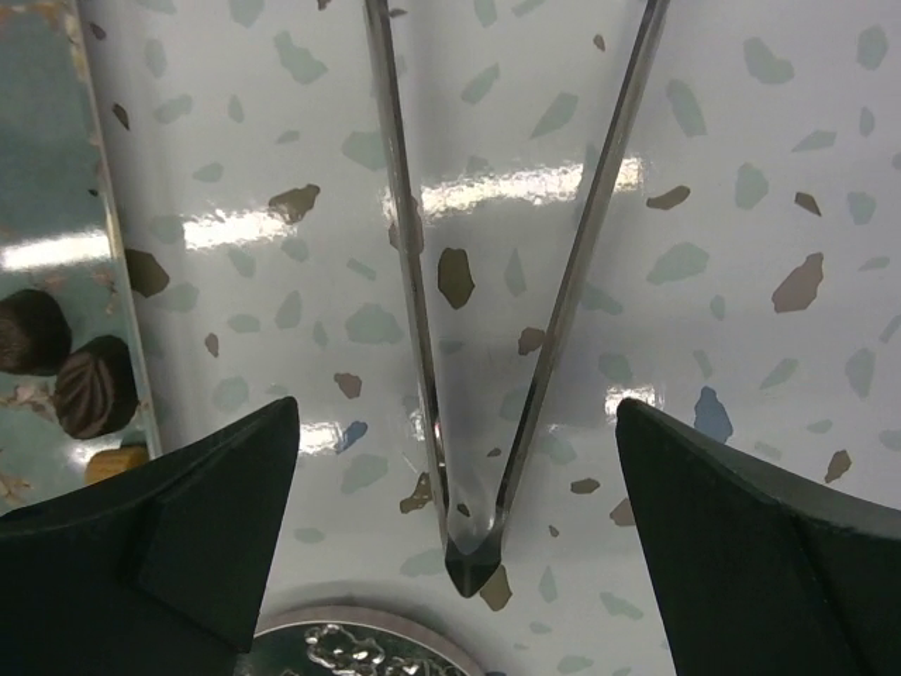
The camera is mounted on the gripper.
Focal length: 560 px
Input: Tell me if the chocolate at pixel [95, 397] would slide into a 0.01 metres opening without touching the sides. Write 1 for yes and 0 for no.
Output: 0
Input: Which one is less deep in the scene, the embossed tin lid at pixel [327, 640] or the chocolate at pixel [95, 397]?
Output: the chocolate
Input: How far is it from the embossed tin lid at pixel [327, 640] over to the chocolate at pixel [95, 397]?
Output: 5.0 inches
